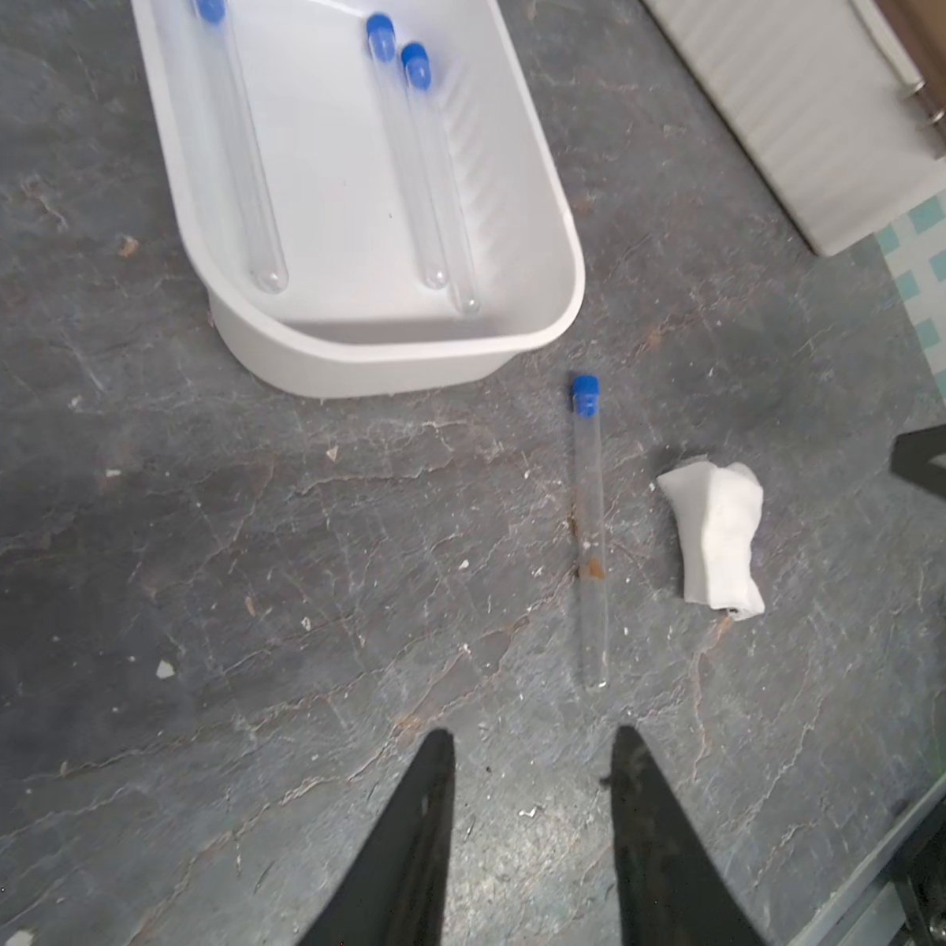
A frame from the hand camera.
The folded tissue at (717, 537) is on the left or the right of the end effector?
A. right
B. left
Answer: A
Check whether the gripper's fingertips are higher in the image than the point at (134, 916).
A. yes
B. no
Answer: A
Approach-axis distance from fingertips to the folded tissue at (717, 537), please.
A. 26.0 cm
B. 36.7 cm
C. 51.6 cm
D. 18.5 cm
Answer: D
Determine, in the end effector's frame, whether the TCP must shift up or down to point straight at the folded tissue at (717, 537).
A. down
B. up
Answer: A
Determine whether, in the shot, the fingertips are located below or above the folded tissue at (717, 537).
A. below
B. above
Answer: A
